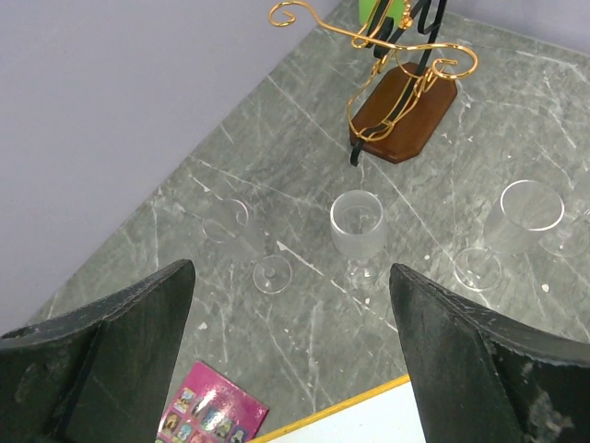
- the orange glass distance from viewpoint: not found
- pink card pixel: (x=217, y=412)
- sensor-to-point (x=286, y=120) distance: 710 millimetres
